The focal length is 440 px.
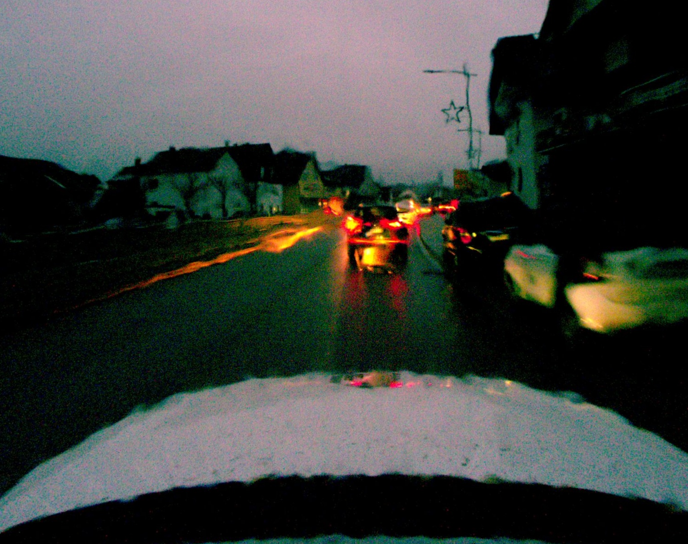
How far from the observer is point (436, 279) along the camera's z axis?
30.6 ft

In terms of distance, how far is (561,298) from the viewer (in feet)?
14.8

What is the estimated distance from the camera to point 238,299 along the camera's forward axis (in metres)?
7.71

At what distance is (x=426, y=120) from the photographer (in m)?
33.7

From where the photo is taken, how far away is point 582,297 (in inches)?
164

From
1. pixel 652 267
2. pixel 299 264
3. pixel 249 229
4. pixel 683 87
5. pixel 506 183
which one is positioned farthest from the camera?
pixel 506 183

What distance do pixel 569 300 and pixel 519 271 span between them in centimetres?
164

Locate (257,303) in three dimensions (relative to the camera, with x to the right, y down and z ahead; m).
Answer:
(-1.42, 0.48, 7.43)

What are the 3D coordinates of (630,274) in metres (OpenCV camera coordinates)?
(2.67, 0.02, 4.07)

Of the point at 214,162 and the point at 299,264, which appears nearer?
the point at 299,264

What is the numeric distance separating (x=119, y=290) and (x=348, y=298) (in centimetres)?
447

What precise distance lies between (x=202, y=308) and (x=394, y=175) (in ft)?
23.1

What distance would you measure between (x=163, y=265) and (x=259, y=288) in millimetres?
4089

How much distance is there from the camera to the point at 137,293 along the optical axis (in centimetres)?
864

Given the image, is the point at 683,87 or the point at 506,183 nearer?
the point at 683,87

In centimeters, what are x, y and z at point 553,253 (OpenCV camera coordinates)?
(223, -20, 465)

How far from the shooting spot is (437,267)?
11.2 metres

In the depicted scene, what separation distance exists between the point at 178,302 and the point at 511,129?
2672 centimetres

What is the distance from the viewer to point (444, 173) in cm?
3460

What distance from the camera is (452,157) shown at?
34.3 m

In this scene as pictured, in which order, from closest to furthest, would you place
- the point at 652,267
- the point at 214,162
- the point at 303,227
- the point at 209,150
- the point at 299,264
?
the point at 652,267 → the point at 299,264 → the point at 303,227 → the point at 214,162 → the point at 209,150

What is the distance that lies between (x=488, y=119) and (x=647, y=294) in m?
31.9

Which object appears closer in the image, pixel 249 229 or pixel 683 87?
pixel 683 87
